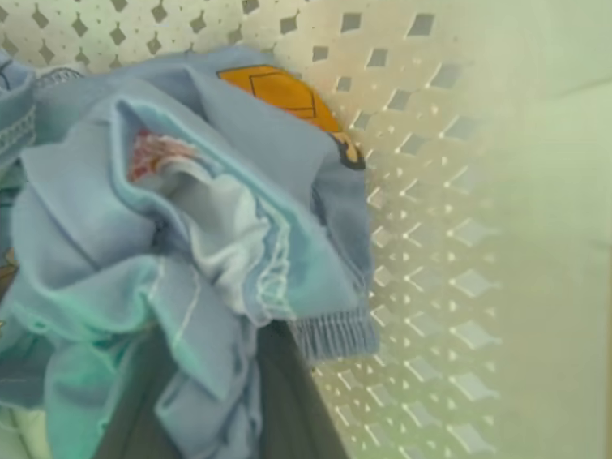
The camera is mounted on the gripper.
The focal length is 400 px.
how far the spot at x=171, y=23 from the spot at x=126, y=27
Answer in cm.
1.6 cm
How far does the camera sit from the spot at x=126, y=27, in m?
0.115 m
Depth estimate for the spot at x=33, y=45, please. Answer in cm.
11.9 cm
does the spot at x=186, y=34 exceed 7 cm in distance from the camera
Yes
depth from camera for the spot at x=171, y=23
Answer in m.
0.112 m
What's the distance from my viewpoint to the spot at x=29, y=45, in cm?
11.9 cm
